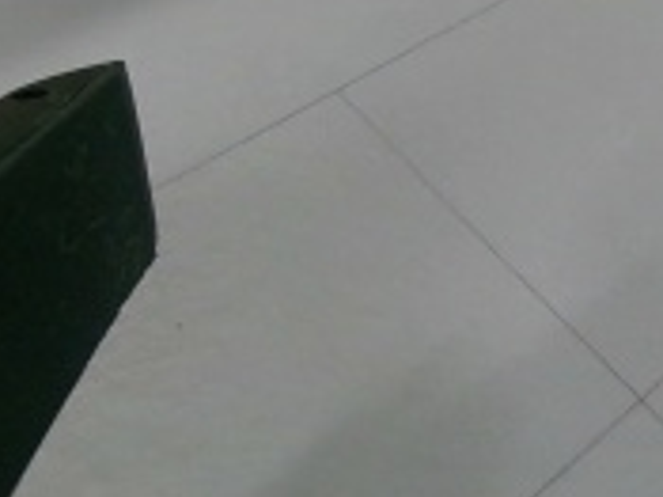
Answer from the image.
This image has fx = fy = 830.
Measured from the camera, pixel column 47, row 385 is 82 mm away.
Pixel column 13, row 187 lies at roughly 76 mm from the camera.
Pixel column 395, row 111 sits 177 mm from the camera.
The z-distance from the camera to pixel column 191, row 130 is 179 mm.
